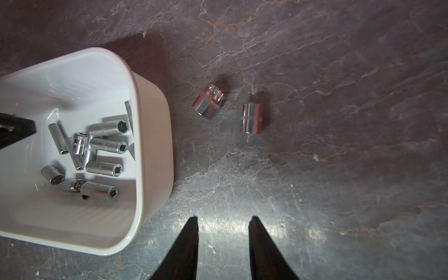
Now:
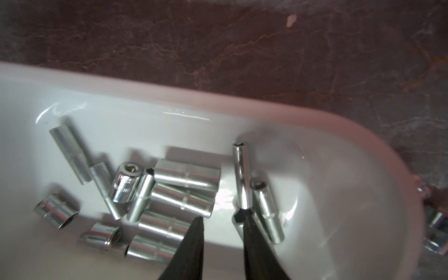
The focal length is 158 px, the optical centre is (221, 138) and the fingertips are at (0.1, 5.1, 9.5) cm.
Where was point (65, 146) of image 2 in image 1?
[53, 133]
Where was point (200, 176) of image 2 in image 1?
[107, 125]
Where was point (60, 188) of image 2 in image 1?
[57, 162]
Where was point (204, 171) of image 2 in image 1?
[112, 123]
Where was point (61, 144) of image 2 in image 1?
[52, 132]
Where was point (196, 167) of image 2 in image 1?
[109, 123]
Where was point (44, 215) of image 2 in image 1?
[44, 175]
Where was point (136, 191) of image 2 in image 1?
[85, 146]
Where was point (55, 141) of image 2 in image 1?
[50, 131]
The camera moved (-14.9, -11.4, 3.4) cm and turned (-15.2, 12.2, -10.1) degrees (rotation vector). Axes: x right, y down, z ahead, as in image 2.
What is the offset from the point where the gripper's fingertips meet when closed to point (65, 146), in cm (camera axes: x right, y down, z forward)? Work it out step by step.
In image 1: (53, 133)
Lens distortion: small
With the camera's turn undone = (53, 133) rotated by (15.2, -12.2, 10.1) degrees = (-54, 32)
Shift in x = -54 - 65 = -119 px
Pixels from centre = -54 - 221 = -275 px
Depth = (focal length * move right - pixels from centre * move ahead) / shift = (158 * (-14.9) - (-275) * 3.4) / (-119) = (-2354.2 - (-935)) / (-119) = -1419.2 / (-119) = 11.9 cm
Right of the camera = (x - centre x) * depth / focal length = (65 - 221) * 11.9 / 158 = -11.7 cm
Down from the camera = (y - centre y) * depth / focal length = (146 - 138) * 11.9 / 158 = 0.6 cm
Offset = (right, down, depth) - fingertips = (-11.7, 0.6, 11.9) - (0.1, 5.1, 9.5) = (-11.8, -4.5, 2.4) cm
Between the fingers? no
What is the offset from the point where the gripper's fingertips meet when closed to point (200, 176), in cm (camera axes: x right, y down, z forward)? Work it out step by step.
In image 1: (107, 125)
Lens distortion: small
With the camera's turn undone = (107, 125) rotated by (15.2, -12.2, 10.1) degrees = (41, 42)
Shift in x = 41 - 200 = -159 px
Pixels from centre = 41 - 221 = -180 px
Depth = (focal length * move right - pixels from centre * move ahead) / shift = (158 * (-14.9) - (-180) * 3.4) / (-159) = (-2354.2 - (-612)) / (-159) = -1742.2 / (-159) = 11.0 cm
Right of the camera = (x - centre x) * depth / focal length = (200 - 221) * 11.0 / 158 = -1.5 cm
Down from the camera = (y - centre y) * depth / focal length = (176 - 138) * 11.0 / 158 = 2.6 cm
Offset = (right, down, depth) - fingertips = (-1.5, 2.6, 11.0) - (0.1, 5.1, 9.5) = (-1.6, -2.5, 1.5) cm
Between the fingers? no
